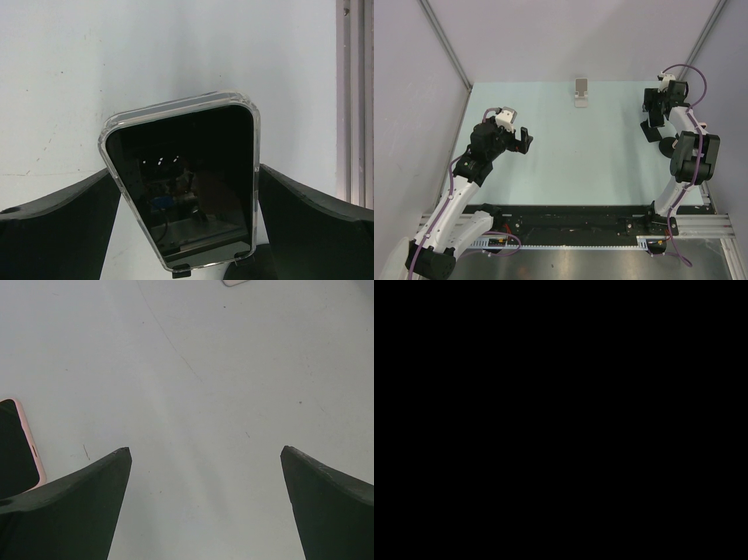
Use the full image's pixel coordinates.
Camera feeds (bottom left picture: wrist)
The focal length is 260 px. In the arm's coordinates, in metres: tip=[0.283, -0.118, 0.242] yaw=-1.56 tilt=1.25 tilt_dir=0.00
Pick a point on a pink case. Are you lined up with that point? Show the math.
Pink case: at (14, 454)
Where the gripper would land, going straight down: (203, 491)
Offset right in the image: about -0.266 m
Offset up in the image: about 0.049 m
Image right, in the arm's axes = (cos(yaw), sin(yaw)) = (cos(-1.56), sin(-1.56)) = (0.011, -1.000)
Image up, in the arm's axes = (-sin(yaw), cos(yaw)) = (1.000, 0.011)
Move = offset right * image right + offset up * image up = -0.266 * (0.011, -1.000) + 0.049 * (1.000, 0.011) = (0.046, 0.267) m
Target = tip + move = (0.283, -0.118) + (0.046, 0.267) = (0.329, 0.149) m
Length of the move = sqrt(0.046^2 + 0.267^2) = 0.271 m
Lined up (within 0.02 m)? 0.271 >= 0.02, so no
